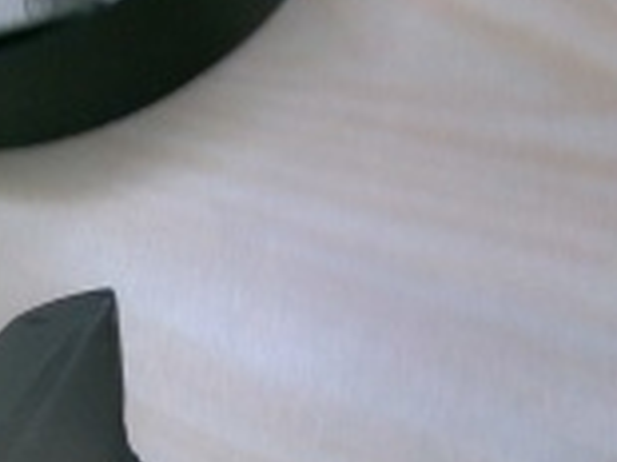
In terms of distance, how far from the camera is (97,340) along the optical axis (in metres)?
0.093

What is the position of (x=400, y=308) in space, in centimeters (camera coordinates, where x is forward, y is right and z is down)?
(15.4, 1.7, 1.4)

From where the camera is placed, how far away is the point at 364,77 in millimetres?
179

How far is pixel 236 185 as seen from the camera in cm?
17.5

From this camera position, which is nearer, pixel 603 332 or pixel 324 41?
pixel 603 332

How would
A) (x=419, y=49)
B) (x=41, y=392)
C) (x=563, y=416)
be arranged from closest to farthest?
(x=41, y=392), (x=563, y=416), (x=419, y=49)

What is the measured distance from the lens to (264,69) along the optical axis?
7.33 inches

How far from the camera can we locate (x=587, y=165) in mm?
158

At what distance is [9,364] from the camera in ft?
0.274

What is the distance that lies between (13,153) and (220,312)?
0.213 ft

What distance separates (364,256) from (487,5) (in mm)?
60

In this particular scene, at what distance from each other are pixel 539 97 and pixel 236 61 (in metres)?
0.064

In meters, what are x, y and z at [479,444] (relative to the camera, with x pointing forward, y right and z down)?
(0.140, 0.028, 0.035)

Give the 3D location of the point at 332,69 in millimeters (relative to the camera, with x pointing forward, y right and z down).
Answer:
(182, 5, -33)

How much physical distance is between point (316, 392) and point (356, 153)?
0.159 ft

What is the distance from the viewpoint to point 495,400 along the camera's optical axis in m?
0.143

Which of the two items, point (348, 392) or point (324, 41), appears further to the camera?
point (324, 41)

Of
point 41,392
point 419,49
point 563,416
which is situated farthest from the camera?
point 419,49

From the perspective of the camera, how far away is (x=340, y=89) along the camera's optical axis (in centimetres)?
17.9

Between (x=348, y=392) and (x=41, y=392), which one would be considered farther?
(x=348, y=392)

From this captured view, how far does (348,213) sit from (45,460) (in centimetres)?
9.7

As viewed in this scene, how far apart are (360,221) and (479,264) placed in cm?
2.4

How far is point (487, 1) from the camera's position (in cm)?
18.0
